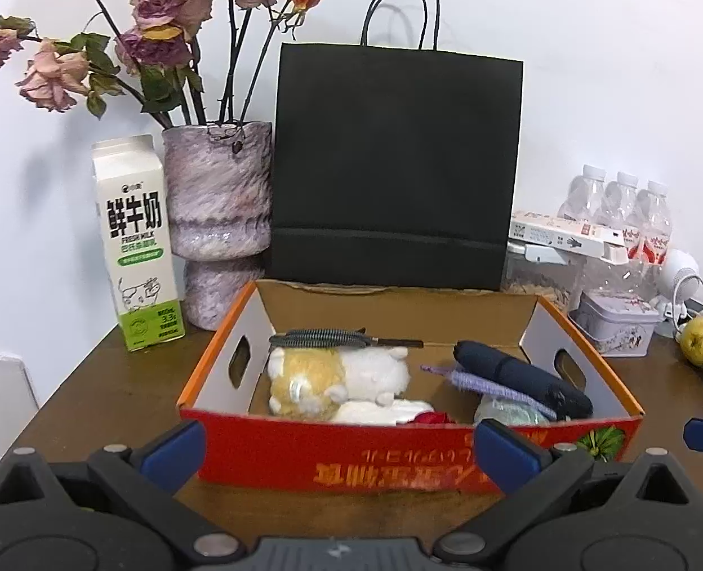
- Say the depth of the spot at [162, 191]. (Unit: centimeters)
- The spot at [162, 191] has a depth from the camera of 39.7 centimeters.
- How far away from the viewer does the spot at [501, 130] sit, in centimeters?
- In this image, the depth of the spot at [501, 130] is roughly 38.4 centimeters.
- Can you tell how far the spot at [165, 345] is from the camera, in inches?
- From where the picture was taken, the spot at [165, 345] is about 17.3 inches away.
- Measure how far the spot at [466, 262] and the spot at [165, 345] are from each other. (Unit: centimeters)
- Measured in 3D, the distance from the spot at [466, 262] to the spot at [165, 345] is 34.6 centimeters.
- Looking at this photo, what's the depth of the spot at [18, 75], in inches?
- The range from the camera to the spot at [18, 75] is 17.6 inches.
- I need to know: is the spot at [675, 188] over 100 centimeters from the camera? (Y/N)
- N
